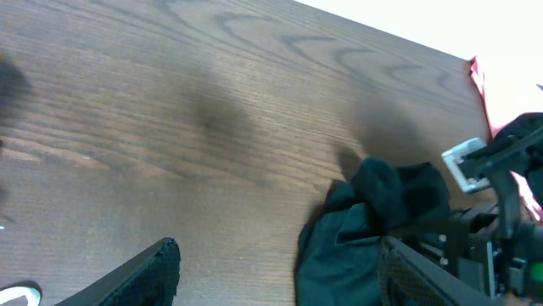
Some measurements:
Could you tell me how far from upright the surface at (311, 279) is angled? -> 83 deg
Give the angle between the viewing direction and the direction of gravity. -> 29 deg
